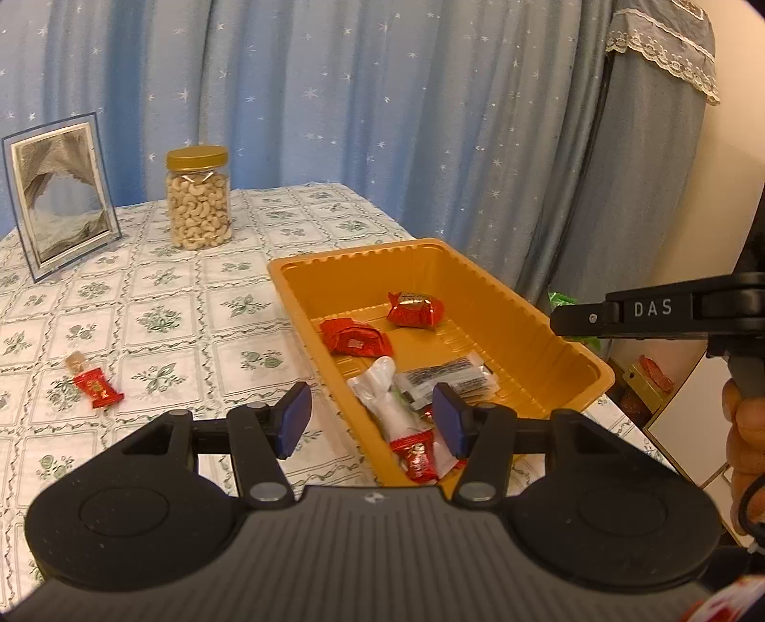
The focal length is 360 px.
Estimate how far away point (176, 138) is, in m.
0.60
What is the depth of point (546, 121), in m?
0.99
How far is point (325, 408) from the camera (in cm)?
28.0
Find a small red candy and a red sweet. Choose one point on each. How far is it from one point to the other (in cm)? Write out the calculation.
Small red candy: at (415, 450), depth ≈ 22.6 cm
Red sweet: at (344, 335), depth ≈ 32.1 cm
Difference across the image ≈ 8.9 cm
Depth difference = 32.1 - 22.6 = 9.5 cm
Straight-line distance = √(difference across the image² + depth difference²) = √(8.9² + 9.5²) = 13.0 cm
